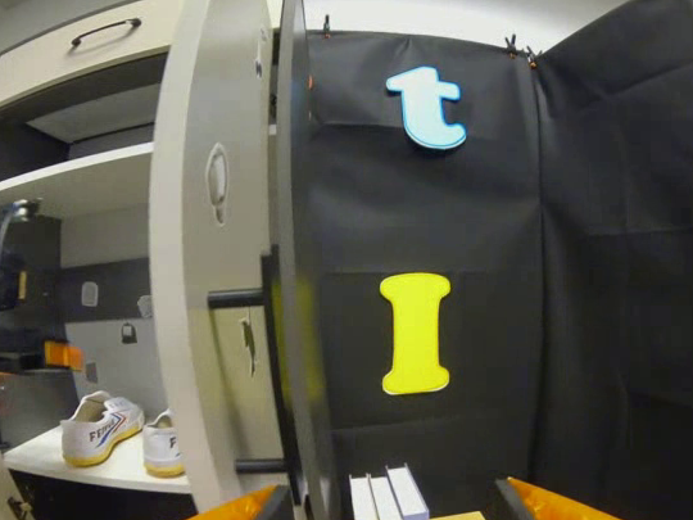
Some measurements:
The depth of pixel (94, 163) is 43 centimeters.
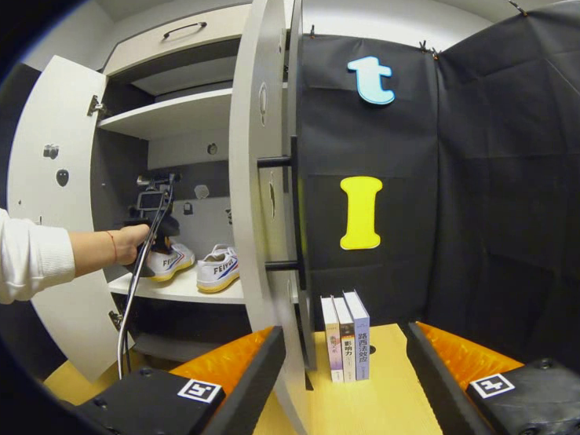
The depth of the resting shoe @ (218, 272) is 51 centimeters.
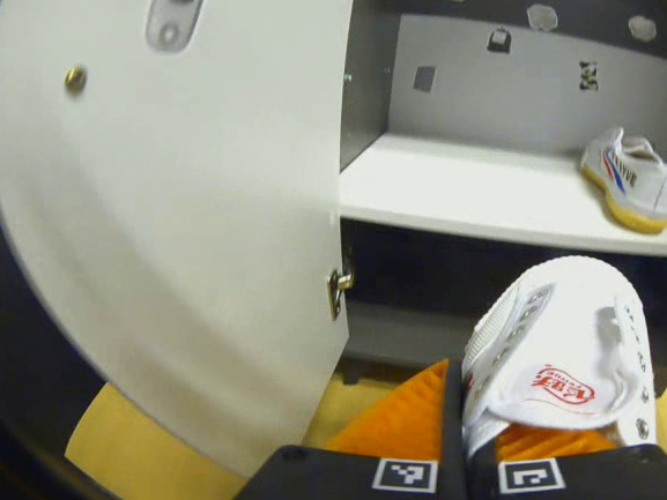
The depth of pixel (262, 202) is 22 centimeters.
